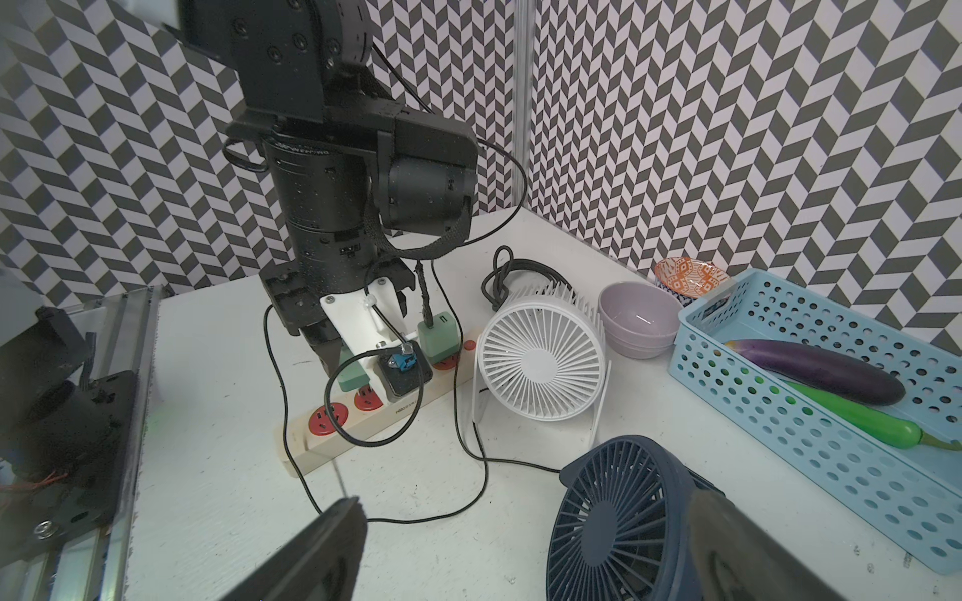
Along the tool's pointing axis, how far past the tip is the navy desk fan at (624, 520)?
6.9cm.
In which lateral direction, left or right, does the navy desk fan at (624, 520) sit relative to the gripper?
Right.
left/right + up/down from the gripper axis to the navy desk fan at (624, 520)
Right 6.8cm, down 10.8cm.
